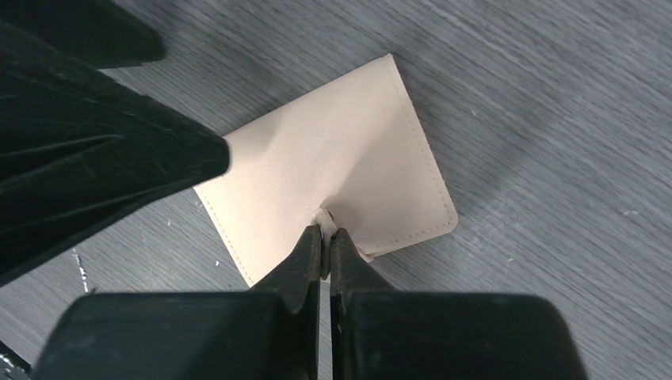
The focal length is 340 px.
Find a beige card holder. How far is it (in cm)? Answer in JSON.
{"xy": [332, 154], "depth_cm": 15.2}
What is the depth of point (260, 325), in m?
0.034
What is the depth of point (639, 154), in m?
0.128
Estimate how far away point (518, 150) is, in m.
0.137
